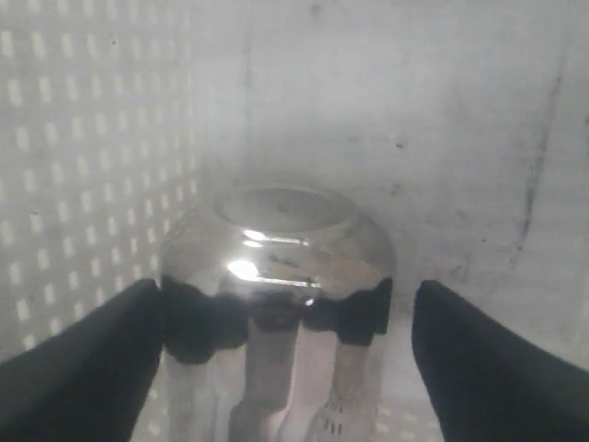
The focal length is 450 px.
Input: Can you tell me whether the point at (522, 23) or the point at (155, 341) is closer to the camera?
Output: The point at (155, 341)
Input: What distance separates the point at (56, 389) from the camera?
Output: 6.7 cm
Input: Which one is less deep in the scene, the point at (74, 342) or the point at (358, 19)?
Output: The point at (74, 342)
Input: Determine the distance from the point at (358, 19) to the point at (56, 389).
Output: 13.7 cm
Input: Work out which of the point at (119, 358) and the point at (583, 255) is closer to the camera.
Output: The point at (119, 358)
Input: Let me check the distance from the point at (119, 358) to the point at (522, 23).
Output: 14.1 cm
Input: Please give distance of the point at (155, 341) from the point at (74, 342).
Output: 3.2 cm
